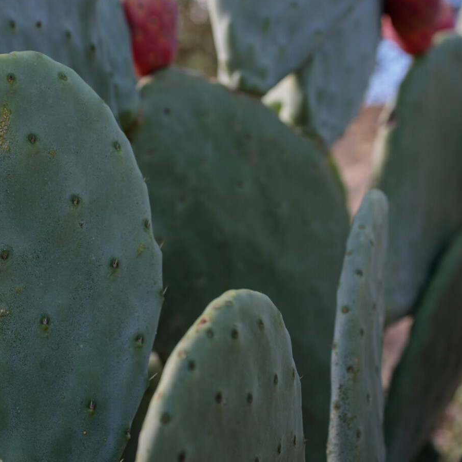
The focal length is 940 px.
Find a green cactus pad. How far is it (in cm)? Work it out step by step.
Position in the image: (430, 164)
Opposite edges: (397, 319), (456, 36)
Size in the image = sqrt((456 - 397)^2 + (319 - 36)^2) = 289 px
Real size ≈ 23.5 cm
Depth = focal length * real size / size in the image = 940 * 23.5 / 289 = 76.4 cm
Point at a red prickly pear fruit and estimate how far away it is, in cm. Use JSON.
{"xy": [151, 21], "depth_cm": 66.1}
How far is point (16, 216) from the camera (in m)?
0.44
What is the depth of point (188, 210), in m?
0.61
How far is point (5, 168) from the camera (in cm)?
44.1
